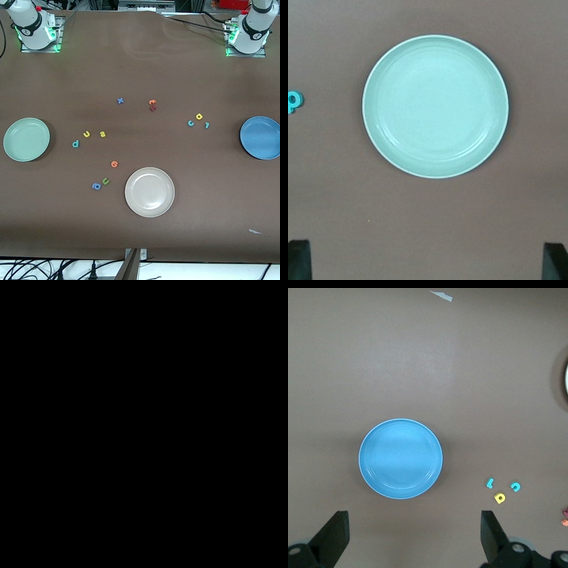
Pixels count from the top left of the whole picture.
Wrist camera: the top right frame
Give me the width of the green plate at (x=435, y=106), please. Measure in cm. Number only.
20
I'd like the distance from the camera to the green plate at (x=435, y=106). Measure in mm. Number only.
556
